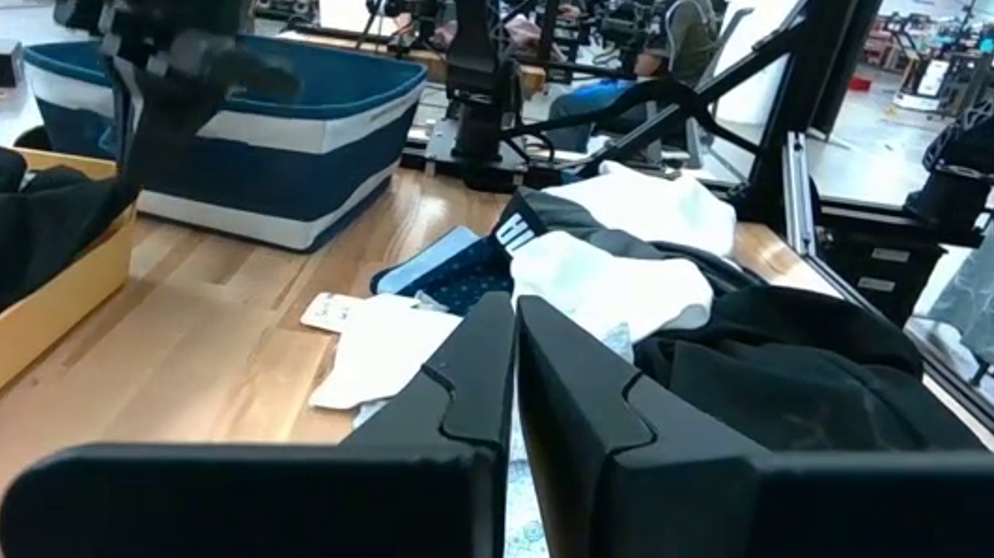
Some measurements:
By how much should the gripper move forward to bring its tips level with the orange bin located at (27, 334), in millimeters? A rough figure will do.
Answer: 199 mm
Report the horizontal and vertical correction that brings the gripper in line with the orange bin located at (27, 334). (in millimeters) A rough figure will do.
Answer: 255 mm to the left and 116 mm down
